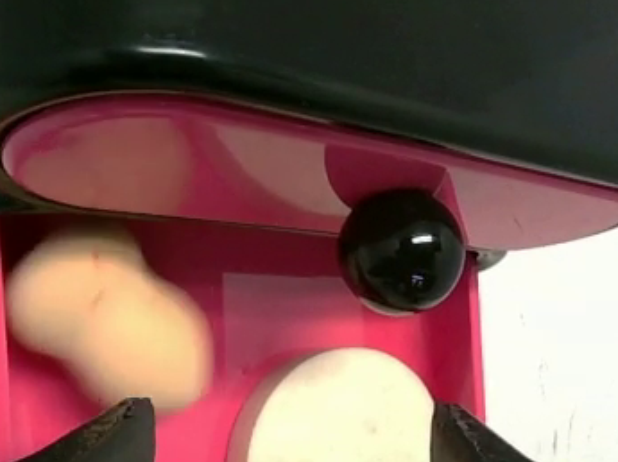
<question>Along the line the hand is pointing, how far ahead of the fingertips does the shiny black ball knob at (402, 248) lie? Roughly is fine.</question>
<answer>4 centimetres from the fingertips.</answer>
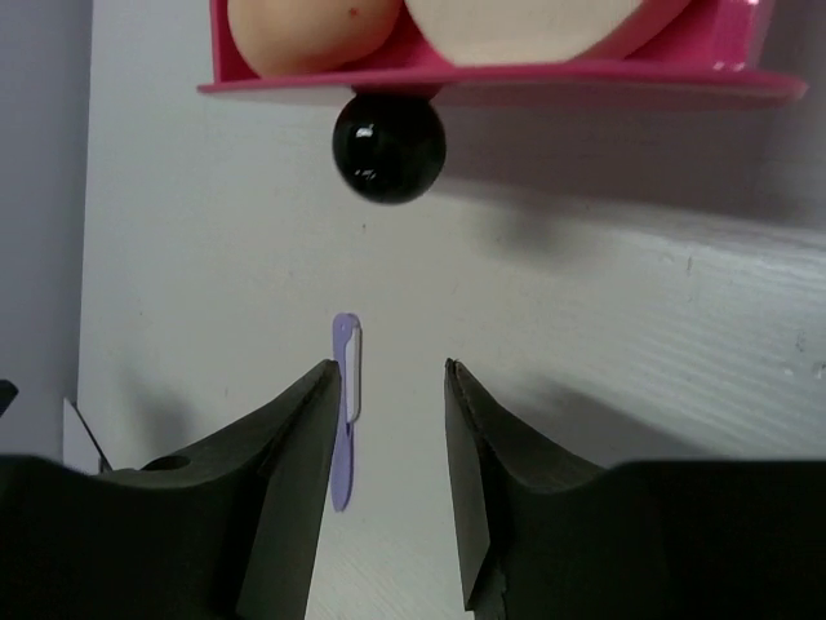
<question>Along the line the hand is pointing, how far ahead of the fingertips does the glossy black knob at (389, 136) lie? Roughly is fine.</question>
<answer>3 centimetres from the fingertips.</answer>
